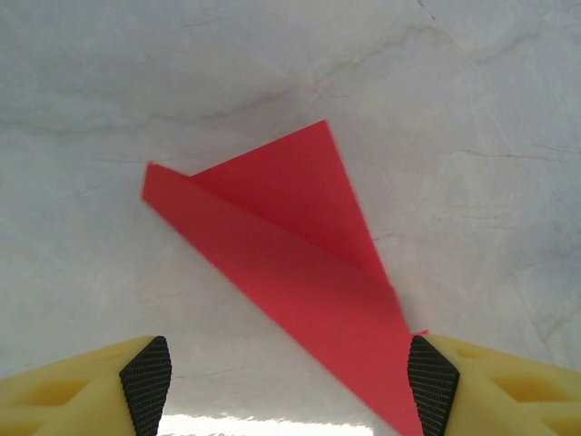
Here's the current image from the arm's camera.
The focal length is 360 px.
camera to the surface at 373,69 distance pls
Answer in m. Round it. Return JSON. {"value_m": 0.16}
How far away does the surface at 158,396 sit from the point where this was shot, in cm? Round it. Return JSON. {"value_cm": 9}
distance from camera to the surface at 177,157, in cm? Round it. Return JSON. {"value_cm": 15}
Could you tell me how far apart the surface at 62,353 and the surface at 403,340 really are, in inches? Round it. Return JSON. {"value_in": 6}
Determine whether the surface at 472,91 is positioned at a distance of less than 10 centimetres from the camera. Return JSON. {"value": false}
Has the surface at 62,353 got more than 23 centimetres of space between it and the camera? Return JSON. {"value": false}
